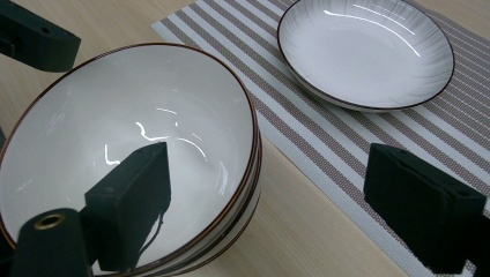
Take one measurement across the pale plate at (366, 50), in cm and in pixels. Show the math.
Real size ≈ 17.2 cm
Edges: (283, 55), (452, 55)
Apparent size = 452 − 283 = 169 px
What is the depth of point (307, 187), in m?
0.223
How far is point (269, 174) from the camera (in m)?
0.228
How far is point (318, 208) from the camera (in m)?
0.214
